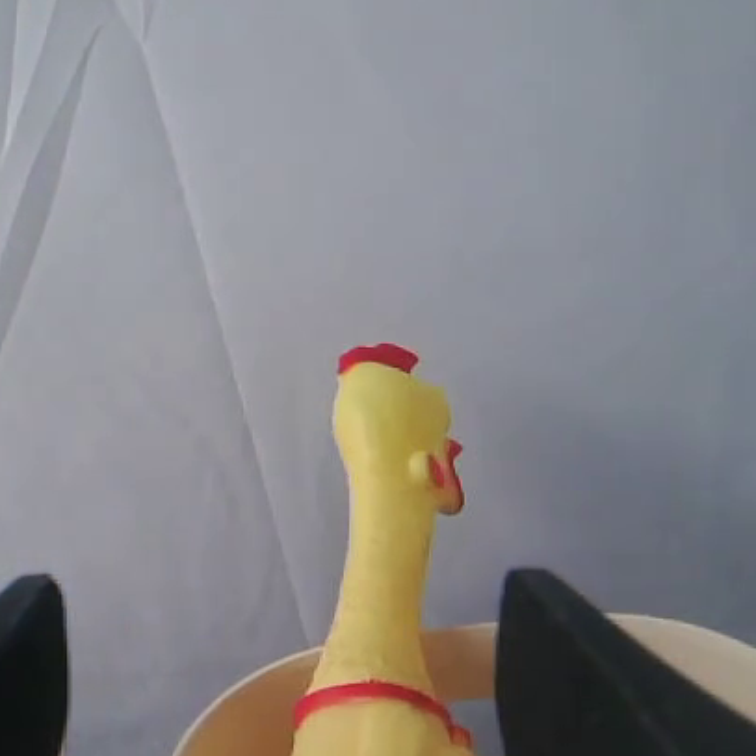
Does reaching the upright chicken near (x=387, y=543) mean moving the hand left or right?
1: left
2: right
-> 2
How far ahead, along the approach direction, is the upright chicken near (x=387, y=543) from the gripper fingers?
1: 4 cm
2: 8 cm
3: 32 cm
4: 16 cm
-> 4
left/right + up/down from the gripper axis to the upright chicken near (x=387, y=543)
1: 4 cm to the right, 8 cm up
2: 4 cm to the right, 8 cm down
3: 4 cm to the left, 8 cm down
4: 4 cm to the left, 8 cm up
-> 2
